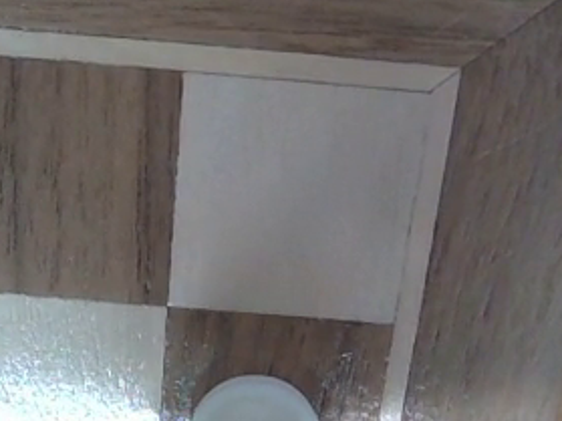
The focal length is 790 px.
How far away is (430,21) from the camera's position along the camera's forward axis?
9.4cm

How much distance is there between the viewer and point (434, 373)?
10.8cm

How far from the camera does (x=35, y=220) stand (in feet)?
0.322

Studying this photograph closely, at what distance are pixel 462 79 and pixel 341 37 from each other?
0.051 feet

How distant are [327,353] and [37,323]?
0.039 meters

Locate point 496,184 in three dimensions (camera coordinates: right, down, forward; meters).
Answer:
(0.027, -0.003, 0.101)

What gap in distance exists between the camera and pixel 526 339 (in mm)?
107

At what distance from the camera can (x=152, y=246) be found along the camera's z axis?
10.0 centimetres

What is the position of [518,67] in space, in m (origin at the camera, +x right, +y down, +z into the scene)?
(0.028, -0.017, 0.096)

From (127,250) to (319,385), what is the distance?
0.032 metres

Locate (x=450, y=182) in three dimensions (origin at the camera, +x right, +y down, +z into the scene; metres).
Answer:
(0.021, -0.004, 0.100)

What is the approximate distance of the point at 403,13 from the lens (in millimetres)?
94

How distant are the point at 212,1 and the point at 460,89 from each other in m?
0.032

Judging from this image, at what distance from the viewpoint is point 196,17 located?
0.302 ft

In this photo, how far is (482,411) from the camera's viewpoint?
0.110 metres

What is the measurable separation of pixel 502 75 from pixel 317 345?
42 mm

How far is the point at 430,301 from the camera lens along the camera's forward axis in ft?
0.344

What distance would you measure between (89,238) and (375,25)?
0.144 ft
